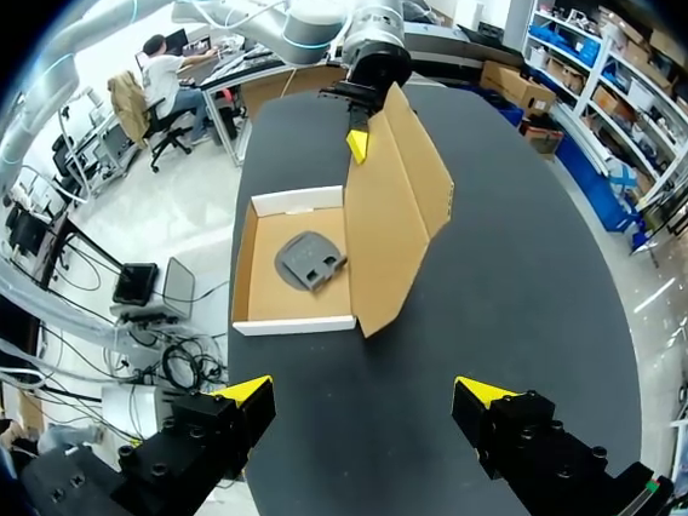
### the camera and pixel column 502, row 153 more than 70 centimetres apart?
no

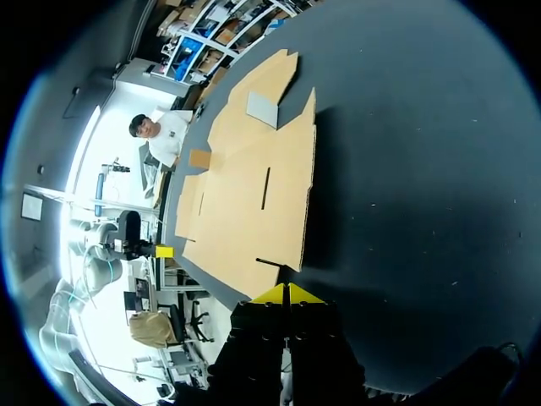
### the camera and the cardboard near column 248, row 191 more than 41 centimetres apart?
no

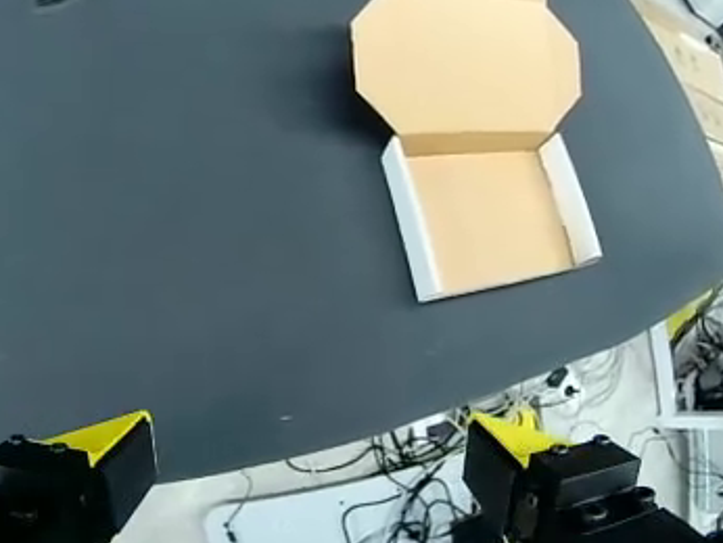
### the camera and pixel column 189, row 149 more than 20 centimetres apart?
yes

